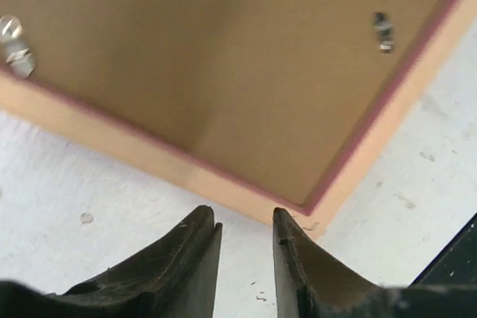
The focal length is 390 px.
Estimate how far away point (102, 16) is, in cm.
17.1
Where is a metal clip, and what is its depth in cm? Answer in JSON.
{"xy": [8, 29], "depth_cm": 16.3}
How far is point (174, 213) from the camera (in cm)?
23.1
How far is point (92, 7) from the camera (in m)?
0.169
